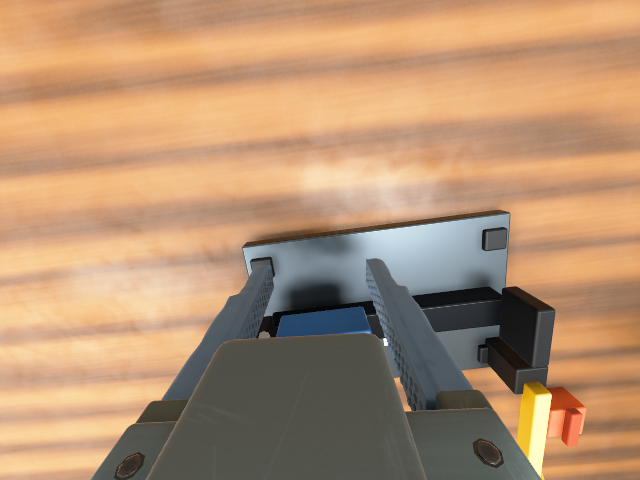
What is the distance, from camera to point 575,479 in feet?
1.000

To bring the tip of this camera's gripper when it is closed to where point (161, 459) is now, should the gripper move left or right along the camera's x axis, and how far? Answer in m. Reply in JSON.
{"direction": "left", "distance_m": 0.018}

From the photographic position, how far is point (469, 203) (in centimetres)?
21.6

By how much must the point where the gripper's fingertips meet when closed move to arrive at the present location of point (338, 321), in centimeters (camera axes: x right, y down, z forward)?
(1.3, 3.2, 0.0)

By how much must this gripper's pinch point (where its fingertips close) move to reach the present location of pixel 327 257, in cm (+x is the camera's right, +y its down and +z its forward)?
(0.7, -0.7, 4.5)

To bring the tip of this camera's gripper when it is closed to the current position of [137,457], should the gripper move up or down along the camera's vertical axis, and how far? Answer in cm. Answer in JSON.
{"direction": "down", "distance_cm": 2.0}

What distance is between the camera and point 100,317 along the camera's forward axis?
242mm

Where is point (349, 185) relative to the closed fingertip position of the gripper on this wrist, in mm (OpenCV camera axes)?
(25, -67, 44)

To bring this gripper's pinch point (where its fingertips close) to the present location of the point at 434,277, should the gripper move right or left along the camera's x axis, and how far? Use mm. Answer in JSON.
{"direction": "right", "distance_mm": 98}

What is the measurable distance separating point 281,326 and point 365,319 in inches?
2.20

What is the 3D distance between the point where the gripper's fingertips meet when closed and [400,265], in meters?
0.083

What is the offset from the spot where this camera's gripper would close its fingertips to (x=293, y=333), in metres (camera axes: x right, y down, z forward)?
(-0.016, 0.037, -0.006)

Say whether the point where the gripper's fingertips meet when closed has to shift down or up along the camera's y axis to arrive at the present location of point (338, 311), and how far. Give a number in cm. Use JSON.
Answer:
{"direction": "down", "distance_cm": 2.8}

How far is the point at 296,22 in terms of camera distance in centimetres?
18.1

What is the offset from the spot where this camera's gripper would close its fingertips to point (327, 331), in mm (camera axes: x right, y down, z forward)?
(5, 35, -9)

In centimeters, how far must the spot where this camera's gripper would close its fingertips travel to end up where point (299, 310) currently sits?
6.9

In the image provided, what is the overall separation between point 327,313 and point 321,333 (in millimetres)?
22

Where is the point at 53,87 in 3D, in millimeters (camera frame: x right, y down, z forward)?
(-199, -114, 191)

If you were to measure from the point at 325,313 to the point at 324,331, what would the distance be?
0.81 inches

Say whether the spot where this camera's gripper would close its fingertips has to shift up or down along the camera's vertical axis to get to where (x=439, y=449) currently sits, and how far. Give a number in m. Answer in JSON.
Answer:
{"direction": "down", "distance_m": 0.017}
